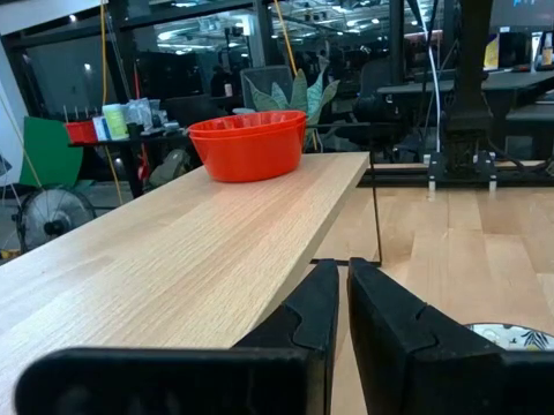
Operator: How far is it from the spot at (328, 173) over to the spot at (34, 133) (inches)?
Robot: 144.4 inches
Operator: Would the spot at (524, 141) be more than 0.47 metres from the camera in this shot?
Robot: yes
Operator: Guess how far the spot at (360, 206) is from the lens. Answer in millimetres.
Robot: 661 millimetres
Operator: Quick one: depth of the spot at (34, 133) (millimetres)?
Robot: 3320 millimetres
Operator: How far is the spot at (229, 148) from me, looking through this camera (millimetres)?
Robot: 354 millimetres
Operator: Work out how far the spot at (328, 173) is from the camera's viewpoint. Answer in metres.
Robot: 0.368 metres
